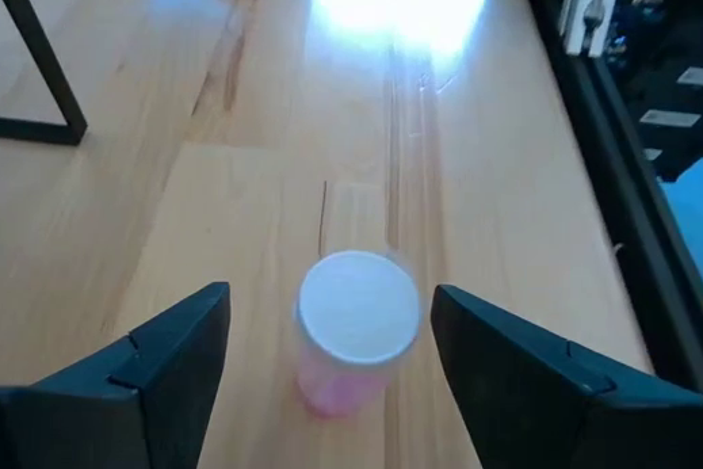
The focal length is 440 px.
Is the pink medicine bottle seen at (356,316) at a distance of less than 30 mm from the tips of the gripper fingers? Yes.
